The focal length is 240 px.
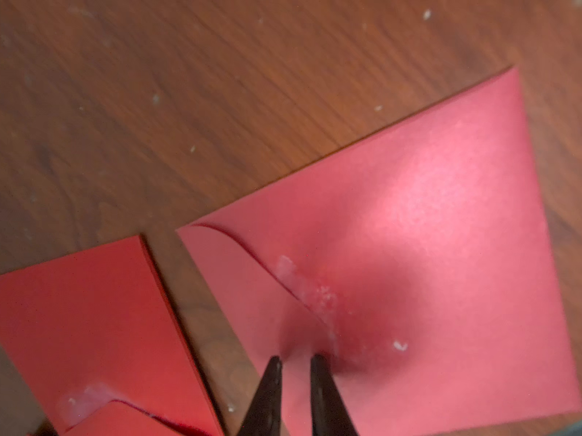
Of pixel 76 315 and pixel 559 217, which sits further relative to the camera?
pixel 76 315

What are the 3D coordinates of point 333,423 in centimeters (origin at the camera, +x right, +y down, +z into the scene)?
(1.1, 5.0, 6.1)

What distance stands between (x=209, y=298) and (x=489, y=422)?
0.380ft

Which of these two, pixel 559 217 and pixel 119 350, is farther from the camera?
pixel 119 350

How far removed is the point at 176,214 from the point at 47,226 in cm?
6.2

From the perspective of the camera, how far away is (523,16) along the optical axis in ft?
0.188

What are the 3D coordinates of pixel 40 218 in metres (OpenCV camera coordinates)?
(-0.104, 0.000, 0.105)

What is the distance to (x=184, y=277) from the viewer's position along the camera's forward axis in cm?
9.8

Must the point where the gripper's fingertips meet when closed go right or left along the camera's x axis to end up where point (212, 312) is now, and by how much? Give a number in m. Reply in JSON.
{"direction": "left", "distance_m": 0.035}

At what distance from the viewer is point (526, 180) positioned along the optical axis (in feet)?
0.214

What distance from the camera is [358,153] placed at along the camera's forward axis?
0.238ft

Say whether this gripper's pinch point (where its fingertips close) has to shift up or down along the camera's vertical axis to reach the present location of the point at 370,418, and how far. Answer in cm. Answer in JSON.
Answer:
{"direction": "down", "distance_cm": 2.4}

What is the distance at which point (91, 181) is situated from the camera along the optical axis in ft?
0.310

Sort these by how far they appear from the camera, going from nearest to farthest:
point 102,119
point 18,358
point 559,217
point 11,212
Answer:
1. point 559,217
2. point 102,119
3. point 11,212
4. point 18,358

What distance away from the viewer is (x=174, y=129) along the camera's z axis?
0.082 metres

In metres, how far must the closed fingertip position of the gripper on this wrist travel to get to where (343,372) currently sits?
0.018

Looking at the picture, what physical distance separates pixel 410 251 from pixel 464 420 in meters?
0.070

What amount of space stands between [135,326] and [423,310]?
0.384ft

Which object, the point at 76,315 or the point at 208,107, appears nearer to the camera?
the point at 208,107

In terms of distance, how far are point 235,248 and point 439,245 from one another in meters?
0.067

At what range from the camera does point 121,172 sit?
9.1 centimetres

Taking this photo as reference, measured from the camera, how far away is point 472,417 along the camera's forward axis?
89mm

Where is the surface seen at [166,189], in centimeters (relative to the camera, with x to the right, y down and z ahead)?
(-4.4, -0.9, 8.9)

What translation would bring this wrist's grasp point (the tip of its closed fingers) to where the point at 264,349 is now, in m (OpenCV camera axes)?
(-0.014, -0.003, 0.005)

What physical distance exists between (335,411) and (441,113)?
3.19 inches

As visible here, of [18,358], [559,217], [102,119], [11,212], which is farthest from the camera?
[18,358]

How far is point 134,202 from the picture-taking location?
9.3cm
